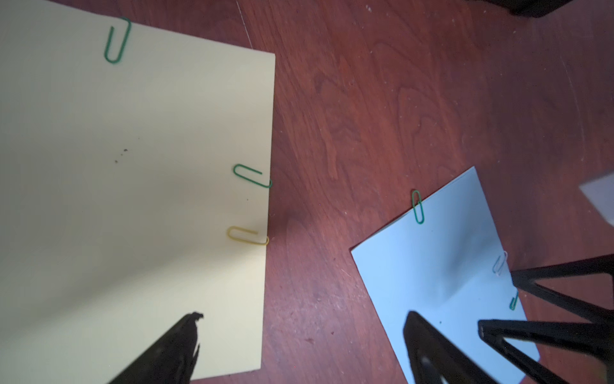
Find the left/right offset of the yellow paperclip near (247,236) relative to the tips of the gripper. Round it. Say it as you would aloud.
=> left: four centimetres
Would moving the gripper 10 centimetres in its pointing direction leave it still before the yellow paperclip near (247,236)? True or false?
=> false
